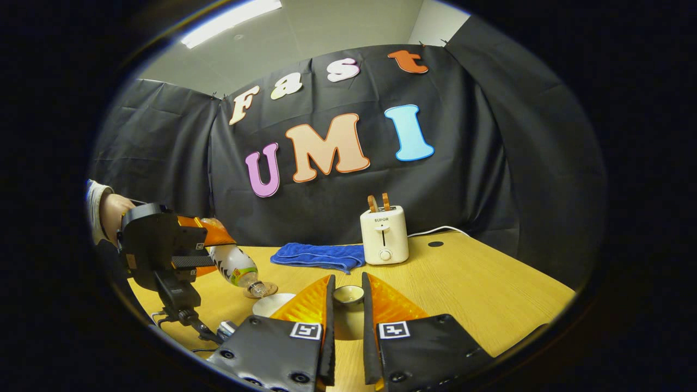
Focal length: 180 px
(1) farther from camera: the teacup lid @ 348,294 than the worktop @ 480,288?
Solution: No
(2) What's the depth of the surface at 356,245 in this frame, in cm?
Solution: Around 61 cm
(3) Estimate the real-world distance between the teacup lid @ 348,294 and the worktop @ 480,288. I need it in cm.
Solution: Around 28 cm
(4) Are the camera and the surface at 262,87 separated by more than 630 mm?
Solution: Yes
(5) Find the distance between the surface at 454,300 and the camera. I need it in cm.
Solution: Around 22 cm
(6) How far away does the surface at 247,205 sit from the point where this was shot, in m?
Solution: Around 0.94 m
